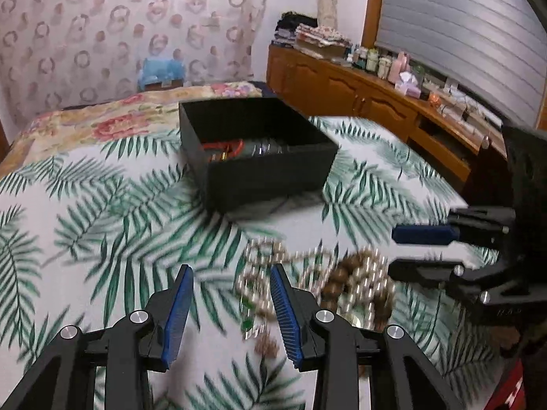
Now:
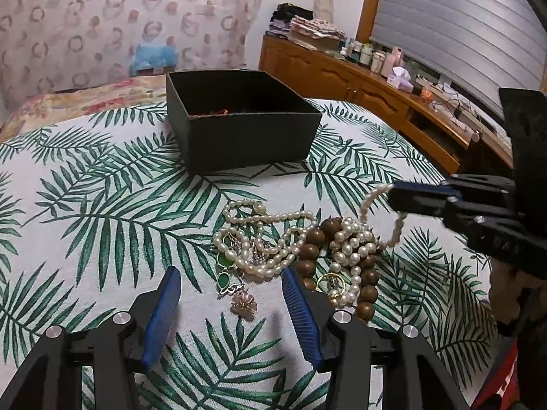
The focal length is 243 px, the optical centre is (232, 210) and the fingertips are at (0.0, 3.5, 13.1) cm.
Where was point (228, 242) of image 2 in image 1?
[251, 285]
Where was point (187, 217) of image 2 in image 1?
[209, 260]
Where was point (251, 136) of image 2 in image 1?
[269, 174]
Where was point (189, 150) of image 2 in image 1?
[208, 191]
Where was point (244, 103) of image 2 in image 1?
[259, 131]
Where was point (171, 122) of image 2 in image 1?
[186, 154]
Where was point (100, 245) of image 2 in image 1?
[124, 290]
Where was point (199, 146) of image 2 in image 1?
[217, 186]
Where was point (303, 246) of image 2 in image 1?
[325, 287]
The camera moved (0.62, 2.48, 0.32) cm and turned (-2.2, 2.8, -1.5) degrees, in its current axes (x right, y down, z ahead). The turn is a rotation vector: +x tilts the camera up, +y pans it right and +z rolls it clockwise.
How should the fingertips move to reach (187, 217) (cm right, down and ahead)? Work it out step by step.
Match in image 1: (209, 260)
Lens distortion: small
Corrected for the turn = (209, 260) rotated by (2.2, -2.8, 1.5) degrees = (196, 250)
Parallax in y = 250 − 217 = 33 px
Pixels from centre = 250 − 210 = 40 px
Depth = (focal length × move down − pixels from centre × move ahead) ÷ parallax = (243 × 2.48 − 40 × 0.32) ÷ 33 = (602.64 − 12.8) ÷ 33 = 589.84 ÷ 33 = 17.9 cm
Right of the camera = (x − centre x) × depth ÷ focal length = (187 − 232) × 17.9 ÷ 243 = -3.3 cm
Down from the camera = (y − centre y) × depth ÷ focal length = (217 − 210) × 17.9 ÷ 243 = 0.5 cm
From the fingertips = (right, down, depth) − fingertips = (-3.3, 0.5, 17.9) − (0.0, 3.5, 13.1) = (-3.3, -3.0, 4.8) cm
Would the fingertips close on that exact spot? no
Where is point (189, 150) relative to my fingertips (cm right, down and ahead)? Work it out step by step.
Match in image 1: (208, 191)
Lens distortion: small
Corrected for the turn = (208, 191) rotated by (2.2, -2.8, 1.5) degrees = (196, 181)
Parallax in y = 181 − 150 = 31 px
Pixels from centre = 181 − 210 = -29 px
Depth = (focal length × move down − pixels from centre × move ahead) ÷ parallax = (243 × 2.48 − (-29) × 0.32) ÷ 31 = (602.64 − (-9.28)) ÷ 31 = 611.92 ÷ 31 = 19.7 cm
Right of the camera ≈ -3.6 cm
Down from the camera ≈ -5.1 cm
From the fingertips = (right, down, depth) − fingertips = (-3.6, -5.1, 19.7) − (0.0, 3.5, 13.1) = (-3.6, -8.6, 6.6) cm
Would the fingertips close on that exact spot? no
